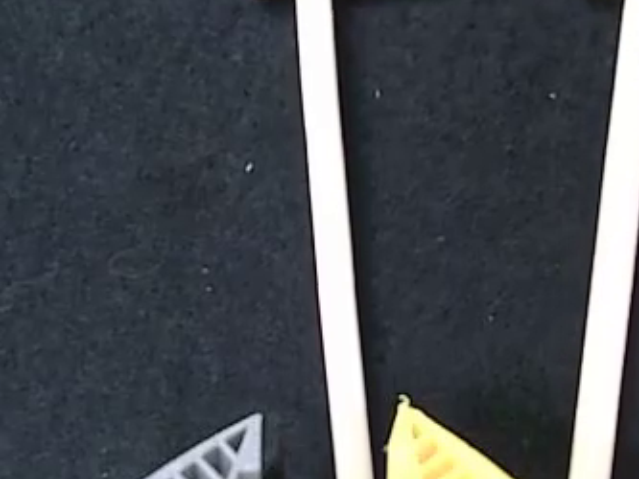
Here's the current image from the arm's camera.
Are the camera and the surface at x=626, y=161 less than 300 mm apart? Return a boolean.
=> True
Depth to the surface at x=522, y=263, please. [mm]
=> The distance from the camera to the surface at x=522, y=263 is 138 mm.
At what distance from the camera does the surface at x=467, y=22 appear in mm?
=> In camera coordinates, the surface at x=467, y=22 has a depth of 147 mm.
If you stretched a string from the surface at x=599, y=62 straight to the surface at x=334, y=171, how long would it be in mm?
=> The straight-line distance between the surface at x=599, y=62 and the surface at x=334, y=171 is 46 mm.
Where along the depth axis is the surface at x=582, y=409, counting from the camera in mm?
=> From the viewpoint of this photo, the surface at x=582, y=409 is 131 mm away.
Give me the depth of the surface at x=334, y=171. [mm]
=> The distance from the camera to the surface at x=334, y=171 is 142 mm.
From where this photo was taken, how far away is the surface at x=599, y=62 in mm?
=> The depth of the surface at x=599, y=62 is 143 mm.
